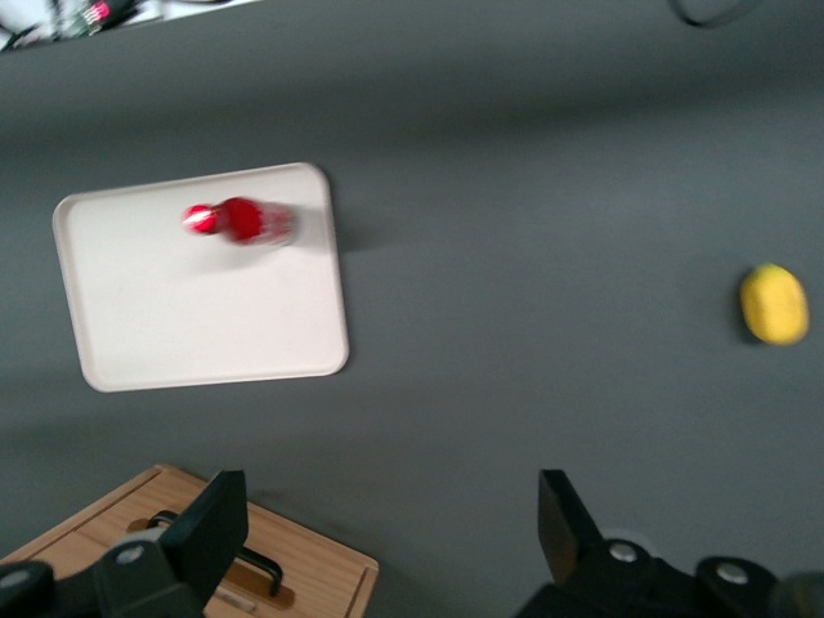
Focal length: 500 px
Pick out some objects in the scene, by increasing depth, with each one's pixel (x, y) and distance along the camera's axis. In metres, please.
1. red bottle: [243, 220]; 0.489 m
2. yellow lemon: [774, 303]; 0.518 m
3. wooden box: [323, 577]; 0.587 m
4. white tray: [152, 303]; 0.651 m

